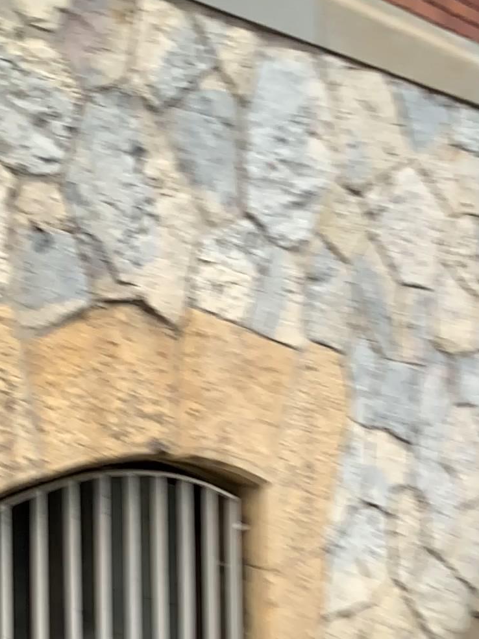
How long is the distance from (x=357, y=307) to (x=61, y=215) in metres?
1.29

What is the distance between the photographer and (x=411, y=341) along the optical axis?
3.65 meters

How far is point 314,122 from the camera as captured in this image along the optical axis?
3.16 m

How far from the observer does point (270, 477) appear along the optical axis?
297 cm

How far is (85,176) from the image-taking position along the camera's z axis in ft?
7.98

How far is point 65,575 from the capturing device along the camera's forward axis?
258 centimetres

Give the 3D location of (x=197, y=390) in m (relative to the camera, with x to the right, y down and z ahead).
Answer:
(-0.11, 0.19, 2.72)

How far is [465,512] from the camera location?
3949mm

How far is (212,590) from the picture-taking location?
308 cm

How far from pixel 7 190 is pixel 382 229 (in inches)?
61.8

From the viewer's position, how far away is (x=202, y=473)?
281cm

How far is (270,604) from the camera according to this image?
3.06 m

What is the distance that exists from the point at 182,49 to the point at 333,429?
3.99 feet

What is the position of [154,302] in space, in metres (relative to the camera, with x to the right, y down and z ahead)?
(-0.22, -0.04, 2.60)

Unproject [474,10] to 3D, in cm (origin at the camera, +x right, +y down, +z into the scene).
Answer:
(95, -124, 423)
